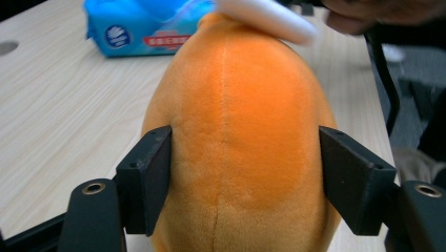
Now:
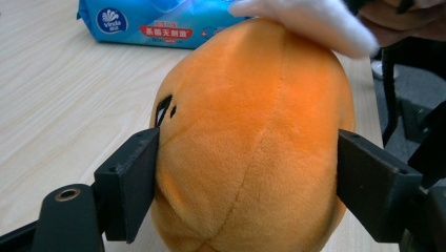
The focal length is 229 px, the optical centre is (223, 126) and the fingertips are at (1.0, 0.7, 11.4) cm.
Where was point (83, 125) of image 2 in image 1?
[103, 132]
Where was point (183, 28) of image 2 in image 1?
[182, 35]
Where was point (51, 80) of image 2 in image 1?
[69, 96]
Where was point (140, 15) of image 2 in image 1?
[142, 27]
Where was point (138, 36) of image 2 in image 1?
[142, 47]
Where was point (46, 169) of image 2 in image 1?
[75, 173]
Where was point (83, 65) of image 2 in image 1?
[96, 80]
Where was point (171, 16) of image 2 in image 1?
[172, 25]
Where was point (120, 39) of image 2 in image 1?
[127, 52]
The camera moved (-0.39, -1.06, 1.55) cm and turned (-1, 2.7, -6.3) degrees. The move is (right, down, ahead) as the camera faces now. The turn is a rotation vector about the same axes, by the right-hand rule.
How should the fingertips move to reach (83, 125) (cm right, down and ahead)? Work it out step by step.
In image 1: (103, 132)
Lens distortion: small
Without the rotation = (103, 132) rotated by (1, -2.7, 6.3) degrees = (89, 114)
Shift in y = 114 - 125 = -11 px
Pixels from centre = 114 - 126 = -12 px
Depth = (focal length * move down - pixels from centre * move ahead) / shift = (229 * (-1.06) - (-12) * 1.55) / (-11) = (-242.74 - (-18.6)) / (-11) = -224.14 / (-11) = 20.4 cm
Right of the camera = (x - centre x) * depth / focal length = (83 - 223) * 20.4 / 229 = -12.5 cm
Down from the camera = (y - centre y) * depth / focal length = (125 - 126) * 20.4 / 229 = -0.1 cm
Offset = (right, down, depth) - fingertips = (-12.5, -0.1, 20.4) - (1.0, 0.7, 11.4) = (-13.5, -0.8, 9.0) cm
Is that point where the fingertips would close? no
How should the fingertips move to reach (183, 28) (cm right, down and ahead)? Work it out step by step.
In image 1: (182, 35)
Lens distortion: small
Without the rotation = (182, 35) rotated by (1, -2.7, 6.3) degrees = (181, 25)
Shift in y = 25 - 28 = -3 px, too small to triangulate
Estimated depth ~ 26.4 cm
Right of the camera = (x - centre x) * depth / focal length = (183 - 223) * 26.4 / 229 = -4.6 cm
Down from the camera = (y - centre y) * depth / focal length = (28 - 126) * 26.4 / 229 = -11.3 cm
Offset = (right, down, depth) - fingertips = (-4.6, -11.3, 26.4) - (1.0, 0.7, 11.4) = (-5.6, -12.0, 15.0) cm
Is that point where the fingertips would close? no
